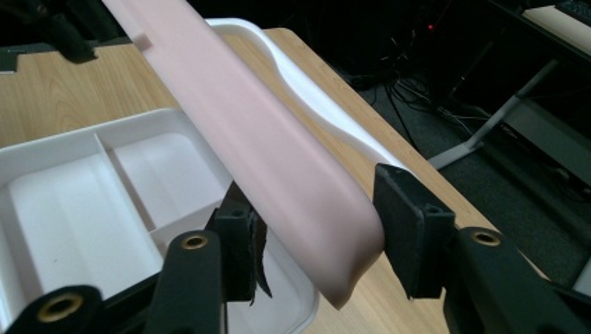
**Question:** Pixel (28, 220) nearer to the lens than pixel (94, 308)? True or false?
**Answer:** False.

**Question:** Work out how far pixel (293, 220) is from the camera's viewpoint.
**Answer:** 0.081 meters.

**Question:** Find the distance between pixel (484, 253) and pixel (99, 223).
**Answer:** 0.244 meters.

